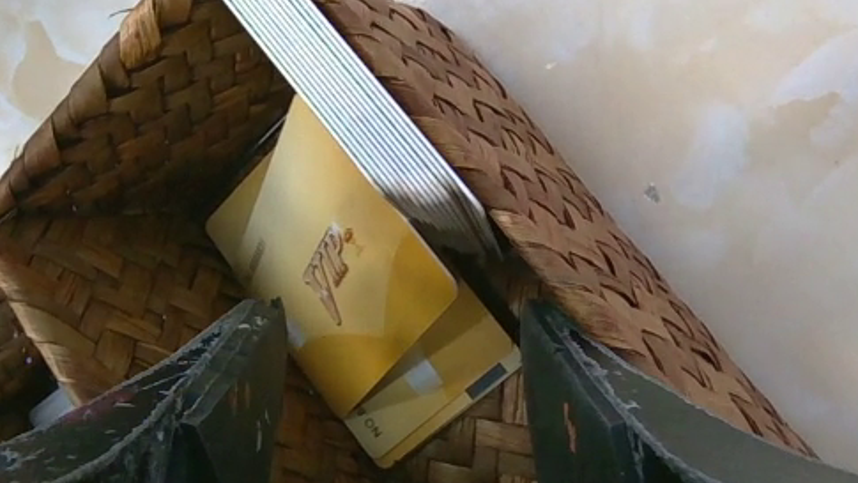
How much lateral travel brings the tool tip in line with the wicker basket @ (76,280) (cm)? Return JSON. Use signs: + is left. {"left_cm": 7.7}
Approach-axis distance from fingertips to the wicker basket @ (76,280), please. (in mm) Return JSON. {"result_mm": 24}
